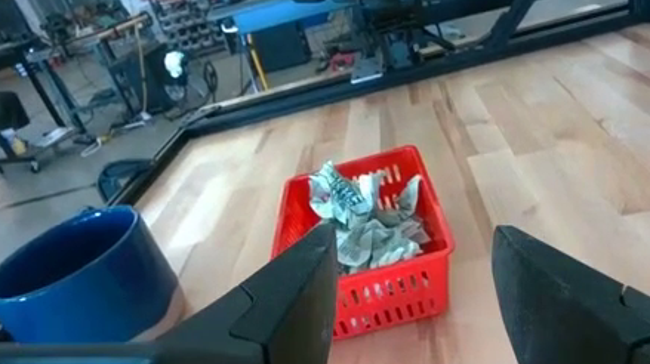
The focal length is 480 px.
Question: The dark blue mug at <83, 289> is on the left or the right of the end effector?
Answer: left

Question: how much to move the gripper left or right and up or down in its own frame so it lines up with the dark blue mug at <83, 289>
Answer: 19.1 cm to the left / 12.0 cm down

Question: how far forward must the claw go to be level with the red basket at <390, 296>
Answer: 11.4 cm

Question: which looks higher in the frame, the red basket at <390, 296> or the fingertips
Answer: the fingertips

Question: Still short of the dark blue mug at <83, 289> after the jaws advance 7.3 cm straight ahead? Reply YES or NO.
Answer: YES

